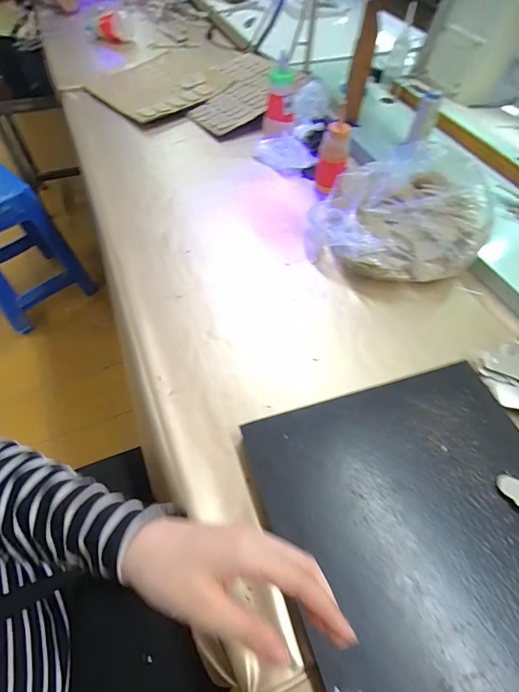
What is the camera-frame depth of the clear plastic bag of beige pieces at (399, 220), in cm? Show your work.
Edge pixels: (308, 211), (494, 210)
True span across the line of sight ≈ 28.8 cm
Span in pixels = sqrt((494 - 308)^2 + (211 - 210)^2) = 186 px
Focal length ≈ 370 px
Distance from the camera = focal length * true span / span in pixels = 370 * 28.8 / 186 = 57.3 cm
